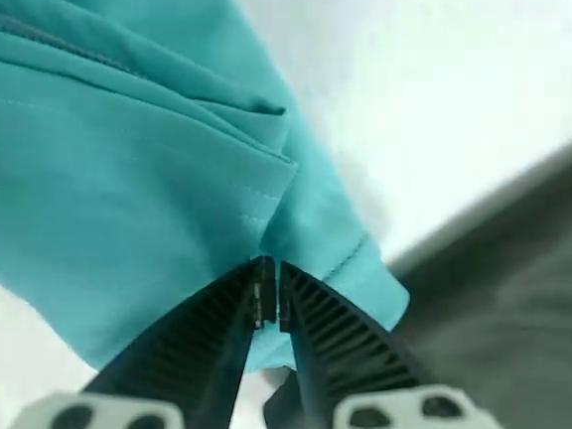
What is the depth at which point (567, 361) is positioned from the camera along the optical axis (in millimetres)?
162

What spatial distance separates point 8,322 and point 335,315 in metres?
0.131

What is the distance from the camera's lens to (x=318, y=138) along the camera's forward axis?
14.6cm

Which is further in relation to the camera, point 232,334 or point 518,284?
point 518,284

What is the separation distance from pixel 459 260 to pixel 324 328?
77 mm

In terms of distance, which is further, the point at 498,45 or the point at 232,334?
the point at 498,45

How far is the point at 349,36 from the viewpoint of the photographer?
0.444ft

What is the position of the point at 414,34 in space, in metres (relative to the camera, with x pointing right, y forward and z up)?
(0.039, 0.136, 0.055)

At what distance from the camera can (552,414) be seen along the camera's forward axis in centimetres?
16.9

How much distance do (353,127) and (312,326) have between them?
0.234 ft

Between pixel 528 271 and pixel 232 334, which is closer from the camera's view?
pixel 232 334

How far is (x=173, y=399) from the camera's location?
81mm

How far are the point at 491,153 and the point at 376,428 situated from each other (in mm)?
110

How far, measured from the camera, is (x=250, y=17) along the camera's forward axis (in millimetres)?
132

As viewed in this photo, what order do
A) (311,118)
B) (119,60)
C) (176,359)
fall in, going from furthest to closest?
(311,118)
(119,60)
(176,359)

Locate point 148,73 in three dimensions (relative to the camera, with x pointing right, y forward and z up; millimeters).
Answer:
(-38, 125, 39)

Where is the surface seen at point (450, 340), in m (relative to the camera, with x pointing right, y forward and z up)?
(0.056, 0.153, -0.043)

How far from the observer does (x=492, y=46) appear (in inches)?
5.42

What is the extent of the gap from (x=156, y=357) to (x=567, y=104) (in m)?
0.146

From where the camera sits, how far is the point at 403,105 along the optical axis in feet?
0.471

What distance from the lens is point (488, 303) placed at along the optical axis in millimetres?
151

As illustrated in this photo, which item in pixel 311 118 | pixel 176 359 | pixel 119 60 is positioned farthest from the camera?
pixel 311 118

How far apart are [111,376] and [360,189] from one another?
0.098 metres
